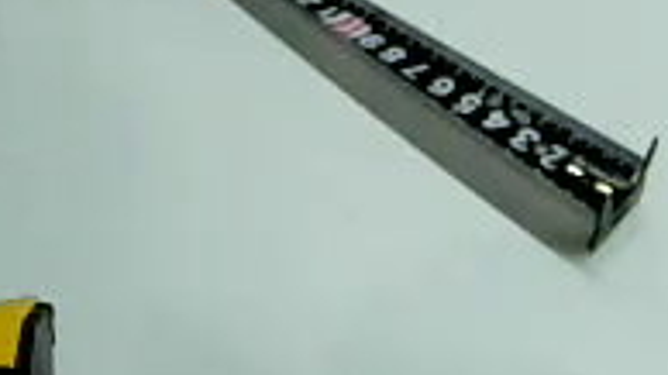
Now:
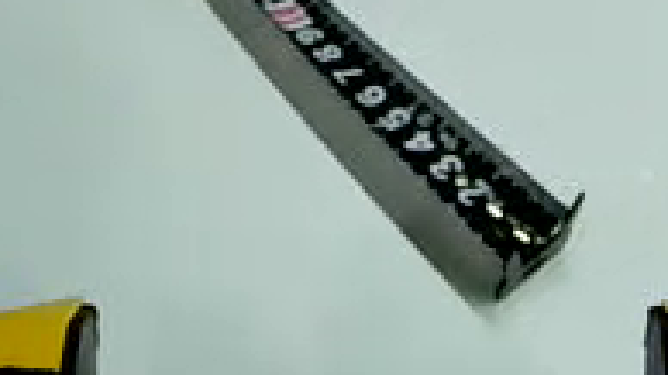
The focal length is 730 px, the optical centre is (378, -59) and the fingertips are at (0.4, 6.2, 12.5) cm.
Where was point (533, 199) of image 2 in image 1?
[608, 155]
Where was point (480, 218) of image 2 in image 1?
[564, 178]
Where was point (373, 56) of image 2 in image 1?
[435, 51]
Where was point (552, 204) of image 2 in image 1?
[627, 156]
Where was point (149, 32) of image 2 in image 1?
[199, 61]
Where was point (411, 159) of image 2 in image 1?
[493, 136]
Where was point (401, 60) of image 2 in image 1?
[461, 51]
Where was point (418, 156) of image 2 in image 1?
[497, 133]
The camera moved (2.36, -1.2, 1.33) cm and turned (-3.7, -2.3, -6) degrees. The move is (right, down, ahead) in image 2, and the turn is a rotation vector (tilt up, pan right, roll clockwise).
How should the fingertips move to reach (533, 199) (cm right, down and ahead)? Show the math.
Match in image 1: (608, 155)
Lens distortion: significant, but it mostly cancels in the depth
With the camera's turn undone = (608, 155) rotated by (3.7, 2.3, 6) degrees = (615, 131)
Disparity in x = 615 − 533 = 82 px
Pixels from centre = 615 − 378 = 237 px
Depth = (focal length × move right − pixels from centre × move ahead) / disparity = (730 × 2.36 − 237 × 1.33) / 82 = (1722.8 − 315.21) / 82 = 1407.59 / 82 = 17.2 cm
Right of the camera ≈ 3.9 cm
Down from the camera ≈ 6.4 cm
Offset = (right, down, depth) − fingertips = (3.9, 6.4, 17.2) − (0.4, 6.2, 12.5) = (3.5, 0.2, 4.7) cm
Is that point where the fingertips would close? no
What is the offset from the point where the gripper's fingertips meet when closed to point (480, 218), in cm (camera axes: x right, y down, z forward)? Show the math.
Match in image 1: (564, 178)
Lens distortion: significant, but it mostly cancels in the depth
With the camera's turn undone = (564, 178) rotated by (3.7, 2.3, 6) degrees = (568, 148)
Disparity in x = 568 − 480 = 88 px
Pixels from centre = 568 − 378 = 190 px
Depth = (focal length × move right − pixels from centre × move ahead) / disparity = (730 × 2.36 − 190 × 1.33) / 88 = (1722.8 − 252.7) / 88 = 1470.1 / 88 = 16.7 cm
Right of the camera ≈ 2.5 cm
Down from the camera ≈ 6.7 cm
Offset = (right, down, depth) − fingertips = (2.5, 6.7, 16.7) − (0.4, 6.2, 12.5) = (2.1, 0.5, 4.2) cm
Is that point where the fingertips would close? no
